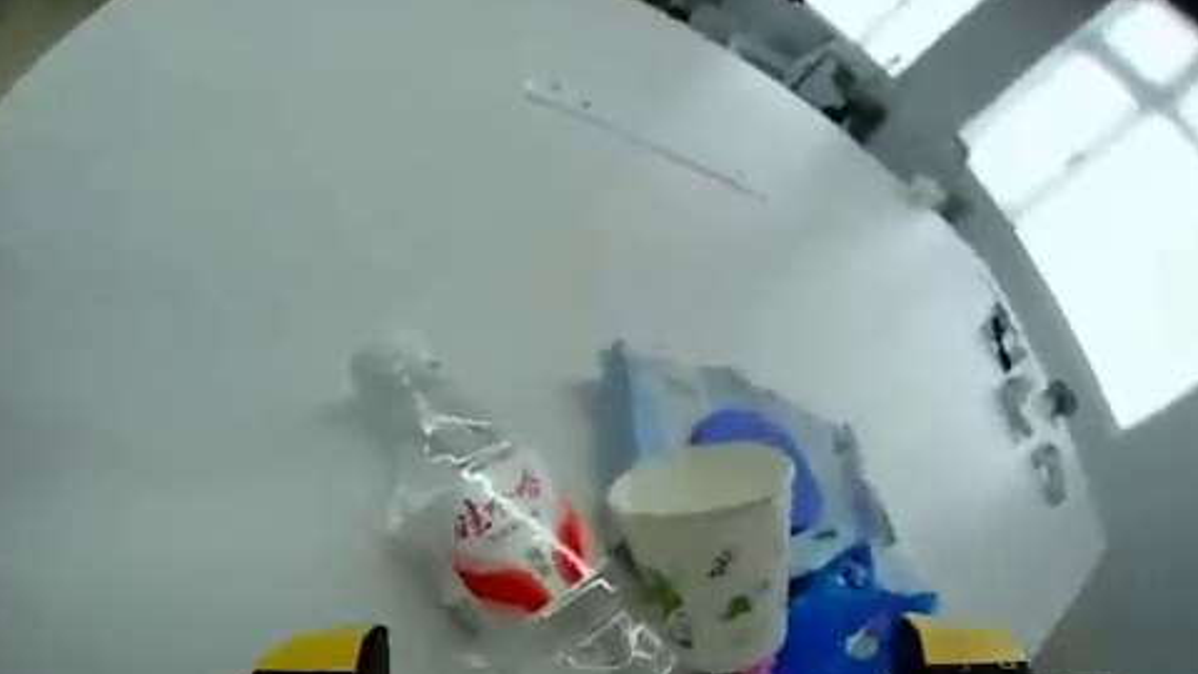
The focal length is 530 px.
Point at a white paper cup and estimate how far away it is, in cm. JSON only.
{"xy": [702, 512], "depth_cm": 18.4}
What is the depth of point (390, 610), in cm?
17.4
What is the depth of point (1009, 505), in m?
0.601
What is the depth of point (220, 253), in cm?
19.2
